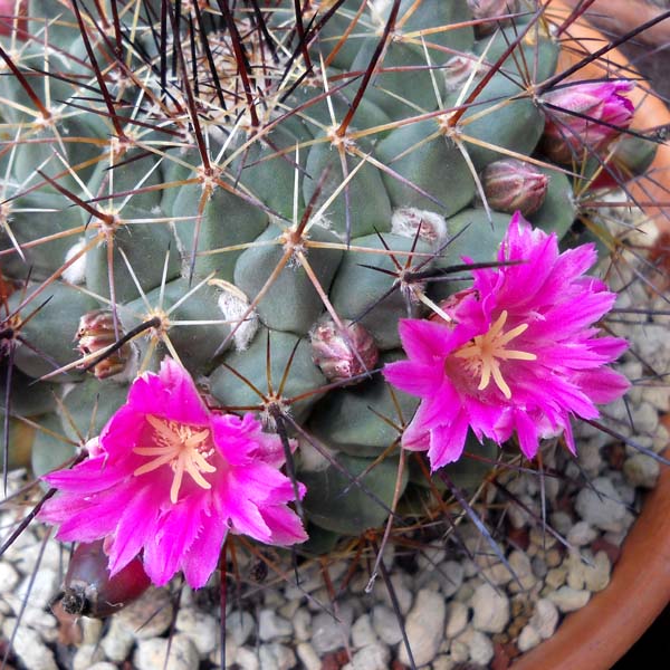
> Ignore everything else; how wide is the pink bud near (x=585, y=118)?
0.010 metres.
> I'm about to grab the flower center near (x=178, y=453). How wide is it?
0.011 metres.
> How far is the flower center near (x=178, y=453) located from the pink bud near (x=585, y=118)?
0.070 metres.
